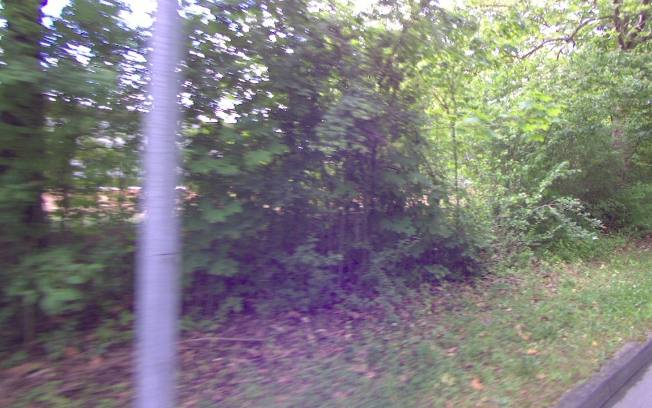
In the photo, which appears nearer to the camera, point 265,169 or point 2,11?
point 2,11

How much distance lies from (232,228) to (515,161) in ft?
22.0

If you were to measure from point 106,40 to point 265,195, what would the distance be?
158 centimetres

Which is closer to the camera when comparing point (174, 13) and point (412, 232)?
point (174, 13)

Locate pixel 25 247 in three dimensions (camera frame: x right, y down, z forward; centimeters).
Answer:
(-227, 31, 340)

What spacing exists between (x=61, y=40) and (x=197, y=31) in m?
1.79

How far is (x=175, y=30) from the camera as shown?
1629 millimetres

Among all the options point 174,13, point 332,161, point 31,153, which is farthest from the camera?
point 332,161

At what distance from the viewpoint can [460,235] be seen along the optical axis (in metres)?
5.74

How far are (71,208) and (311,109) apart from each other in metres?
2.17

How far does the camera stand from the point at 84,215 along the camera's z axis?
377cm

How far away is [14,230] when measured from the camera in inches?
131

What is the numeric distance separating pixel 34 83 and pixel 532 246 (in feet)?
23.7

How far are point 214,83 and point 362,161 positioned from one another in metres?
1.61

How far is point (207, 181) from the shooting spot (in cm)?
337

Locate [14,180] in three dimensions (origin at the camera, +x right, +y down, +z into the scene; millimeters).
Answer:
(-2111, -159, 3015)

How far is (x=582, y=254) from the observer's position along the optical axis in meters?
7.44

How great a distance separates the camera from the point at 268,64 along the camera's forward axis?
345cm

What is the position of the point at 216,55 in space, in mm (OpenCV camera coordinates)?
(-886, -1157, 3540)

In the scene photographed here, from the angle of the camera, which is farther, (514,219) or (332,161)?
(514,219)

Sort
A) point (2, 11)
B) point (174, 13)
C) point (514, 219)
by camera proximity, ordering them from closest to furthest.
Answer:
point (174, 13) < point (2, 11) < point (514, 219)

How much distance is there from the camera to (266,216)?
12.1 ft

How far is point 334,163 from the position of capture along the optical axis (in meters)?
4.95
